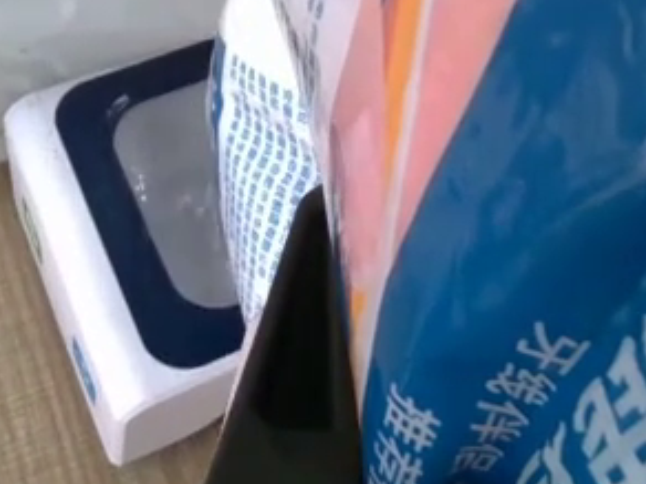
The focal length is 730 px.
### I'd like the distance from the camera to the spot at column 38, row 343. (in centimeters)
20.7 centimeters

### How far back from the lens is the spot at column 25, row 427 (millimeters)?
196 millimeters

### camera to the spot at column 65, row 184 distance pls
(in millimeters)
195 millimeters

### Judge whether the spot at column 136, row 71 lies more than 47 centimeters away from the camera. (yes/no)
No

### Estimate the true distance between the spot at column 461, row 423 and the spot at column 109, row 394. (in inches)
5.2 inches

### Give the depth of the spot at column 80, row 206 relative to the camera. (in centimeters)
19.3 centimeters

